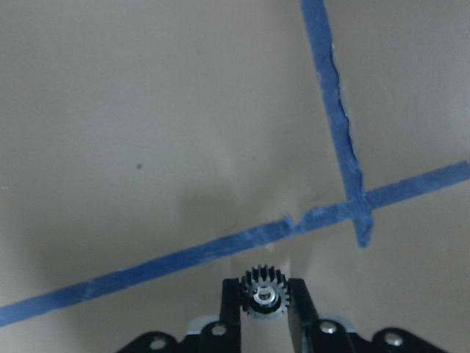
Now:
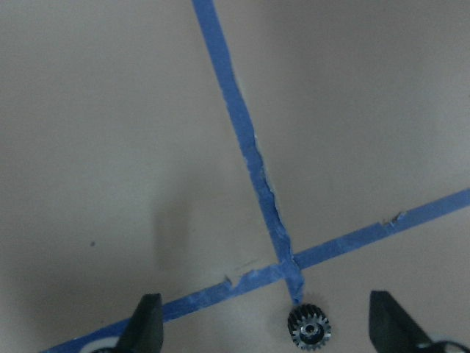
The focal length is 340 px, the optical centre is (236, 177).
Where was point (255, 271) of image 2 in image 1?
[320, 208]
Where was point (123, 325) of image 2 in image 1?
[172, 258]
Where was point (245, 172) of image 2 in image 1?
[318, 92]
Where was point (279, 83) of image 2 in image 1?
out of view
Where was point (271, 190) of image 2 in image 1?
[346, 115]
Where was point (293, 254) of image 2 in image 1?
[364, 192]
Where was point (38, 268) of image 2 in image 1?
[79, 192]
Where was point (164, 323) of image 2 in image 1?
[216, 259]
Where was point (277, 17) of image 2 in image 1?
out of view
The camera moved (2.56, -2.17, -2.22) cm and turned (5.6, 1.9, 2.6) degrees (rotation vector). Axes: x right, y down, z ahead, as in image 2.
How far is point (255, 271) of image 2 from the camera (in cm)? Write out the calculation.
Match in image 1: (320, 208)
Lens distortion: small
Corrected for the turn = (320, 208) rotated by (-5.6, -1.9, -2.6) degrees = (311, 238)
Disparity in x = 311 - 255 = 56 px
Pixels from centre = 311 - 236 = 75 px
Depth = (focal length * move right - pixels from centre * move ahead) / disparity = (340 * 2.56 - 75 * (-2.22)) / 56 = (870.4 - (-166.5)) / 56 = 1036.9 / 56 = 18.5 cm
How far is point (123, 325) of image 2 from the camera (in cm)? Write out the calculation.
Match in image 1: (172, 258)
Lens distortion: small
Corrected for the turn = (172, 258) rotated by (-5.6, -1.9, -2.6) degrees = (163, 298)
Disparity in x = 163 - 123 = 40 px
Pixels from centre = 163 - 236 = -73 px
Depth = (focal length * move right - pixels from centre * move ahead) / disparity = (340 * 2.56 - (-73) * (-2.22)) / 40 = (870.4 - 162.06) / 40 = 708.34 / 40 = 17.7 cm
